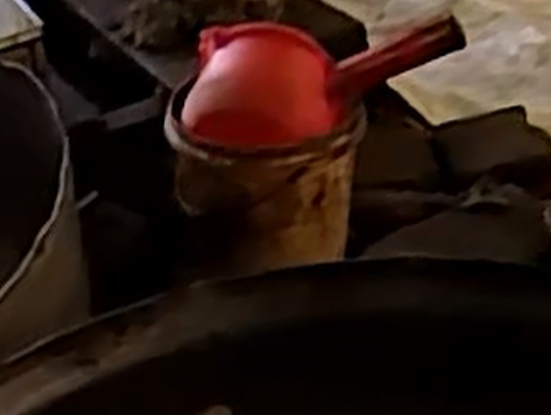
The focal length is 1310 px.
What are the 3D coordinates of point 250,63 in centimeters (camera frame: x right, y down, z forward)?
(-2.2, -12.5, 113.7)

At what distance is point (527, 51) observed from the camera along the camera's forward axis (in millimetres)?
1596

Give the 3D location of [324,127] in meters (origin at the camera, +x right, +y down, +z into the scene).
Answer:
(0.042, -0.069, 1.132)

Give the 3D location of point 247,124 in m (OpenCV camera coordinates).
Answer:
(-0.024, -0.072, 1.136)

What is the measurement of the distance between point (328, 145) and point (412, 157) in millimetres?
274

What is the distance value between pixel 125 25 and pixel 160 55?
0.223 ft

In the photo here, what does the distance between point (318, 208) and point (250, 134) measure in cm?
9.6

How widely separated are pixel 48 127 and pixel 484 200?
507mm

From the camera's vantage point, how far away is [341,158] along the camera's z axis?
1.120 meters

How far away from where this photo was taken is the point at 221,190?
1138 mm

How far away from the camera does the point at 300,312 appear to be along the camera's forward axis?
0.715m

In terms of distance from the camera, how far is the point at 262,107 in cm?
113.3

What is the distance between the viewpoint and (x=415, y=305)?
708 mm

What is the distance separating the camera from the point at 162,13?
4.769 feet

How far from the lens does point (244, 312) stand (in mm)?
710

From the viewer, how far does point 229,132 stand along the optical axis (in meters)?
1.141
